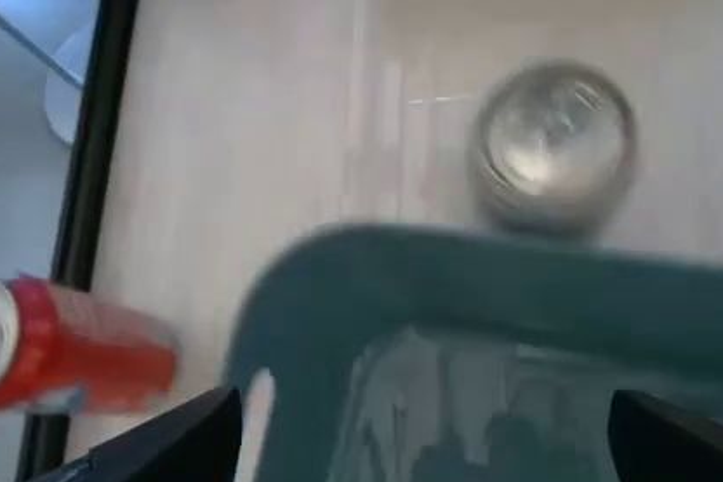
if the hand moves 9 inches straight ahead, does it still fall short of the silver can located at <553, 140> no
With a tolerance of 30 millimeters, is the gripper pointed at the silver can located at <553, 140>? no
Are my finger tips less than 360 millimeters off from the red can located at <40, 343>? yes
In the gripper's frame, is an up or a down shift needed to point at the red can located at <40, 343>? down
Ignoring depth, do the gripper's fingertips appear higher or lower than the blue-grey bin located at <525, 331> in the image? lower
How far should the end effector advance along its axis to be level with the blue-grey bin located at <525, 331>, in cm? 18.0 centimeters
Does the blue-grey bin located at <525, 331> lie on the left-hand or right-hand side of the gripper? right
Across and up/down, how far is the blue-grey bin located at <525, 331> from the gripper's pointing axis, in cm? right 7.8 centimeters and down 5.2 centimeters
